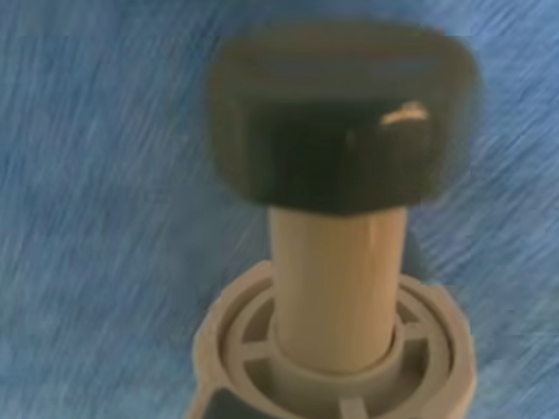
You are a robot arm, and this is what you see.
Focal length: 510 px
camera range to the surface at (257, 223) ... 13 cm.
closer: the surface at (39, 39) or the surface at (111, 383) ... The surface at (39, 39).
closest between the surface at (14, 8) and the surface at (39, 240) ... The surface at (14, 8).
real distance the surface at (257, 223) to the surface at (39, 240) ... 6 cm.
